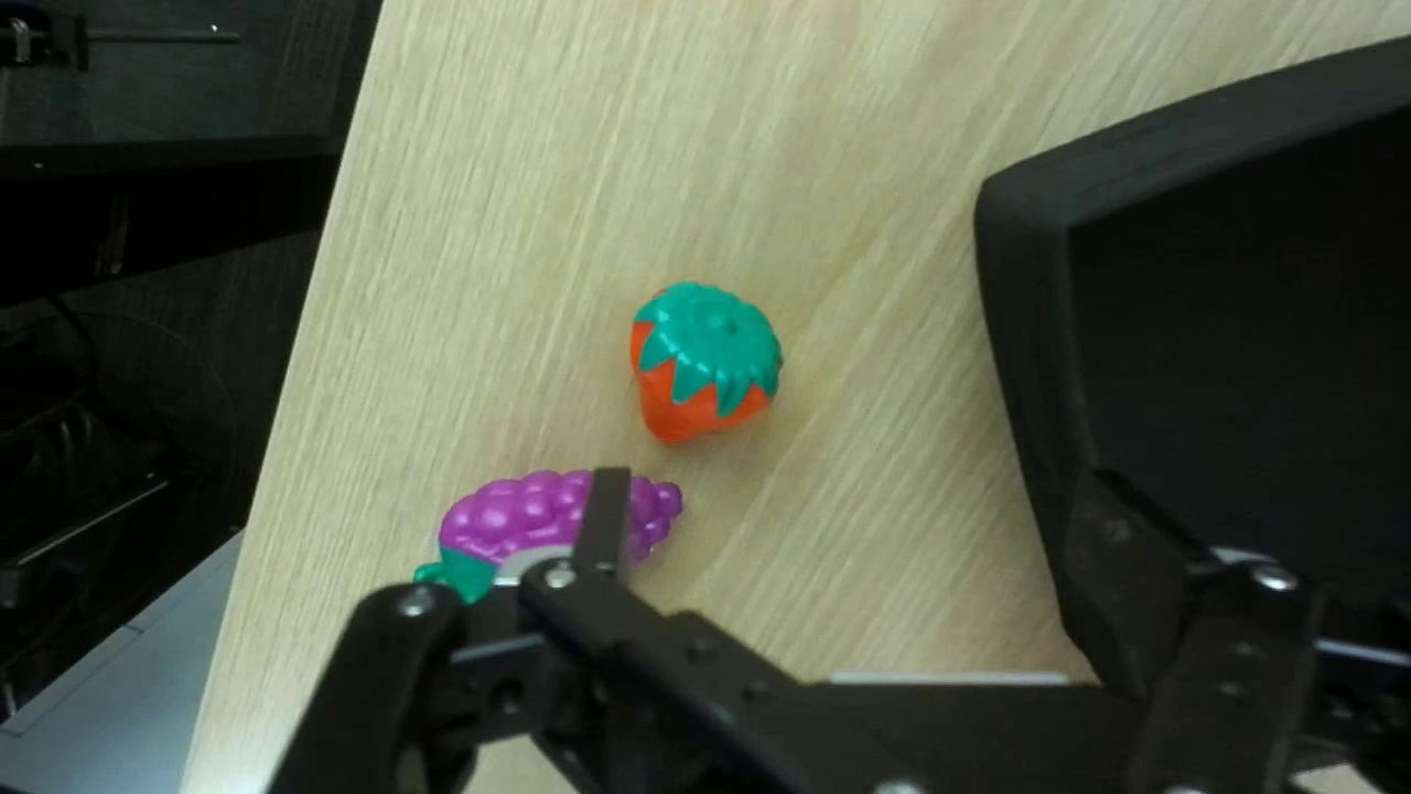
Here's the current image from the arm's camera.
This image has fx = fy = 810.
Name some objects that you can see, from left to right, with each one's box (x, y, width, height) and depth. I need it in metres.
purple toy grapes: [439, 471, 244, 94], 0.241 m
black tray: [976, 39, 435, 640], 0.234 m

